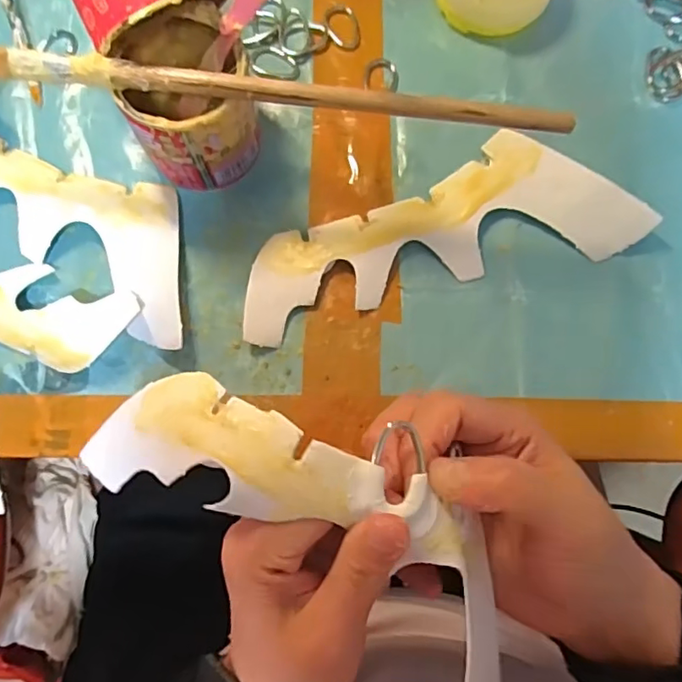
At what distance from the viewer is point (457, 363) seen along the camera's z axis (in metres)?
0.311

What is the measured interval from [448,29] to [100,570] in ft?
1.503

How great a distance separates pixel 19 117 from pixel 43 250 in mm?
82

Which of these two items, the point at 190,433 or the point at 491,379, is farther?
the point at 491,379

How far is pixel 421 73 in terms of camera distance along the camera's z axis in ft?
1.102

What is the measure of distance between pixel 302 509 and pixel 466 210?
19.7cm

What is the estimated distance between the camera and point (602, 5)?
346 millimetres

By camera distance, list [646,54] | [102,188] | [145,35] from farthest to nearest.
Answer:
[646,54]
[102,188]
[145,35]

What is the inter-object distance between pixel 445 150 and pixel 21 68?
218 millimetres

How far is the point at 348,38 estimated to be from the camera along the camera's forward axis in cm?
33.6

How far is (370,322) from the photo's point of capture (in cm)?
31.3

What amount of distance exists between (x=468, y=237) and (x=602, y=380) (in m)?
0.107

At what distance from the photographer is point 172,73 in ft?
0.807

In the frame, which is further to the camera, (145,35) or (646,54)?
(646,54)

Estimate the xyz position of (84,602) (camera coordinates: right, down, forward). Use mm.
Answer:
(-204, 209, 446)

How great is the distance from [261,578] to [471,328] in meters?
0.175

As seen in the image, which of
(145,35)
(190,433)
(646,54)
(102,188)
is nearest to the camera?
(190,433)

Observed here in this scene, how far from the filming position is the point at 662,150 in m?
0.333

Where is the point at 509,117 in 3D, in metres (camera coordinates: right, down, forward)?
(0.074, -0.098, 0.252)

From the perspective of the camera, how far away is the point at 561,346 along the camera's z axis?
31.4 cm

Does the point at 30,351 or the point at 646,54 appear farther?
the point at 646,54

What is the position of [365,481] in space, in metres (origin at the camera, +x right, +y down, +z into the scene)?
(0.009, 0.049, 0.199)

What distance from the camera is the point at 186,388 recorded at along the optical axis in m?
0.213
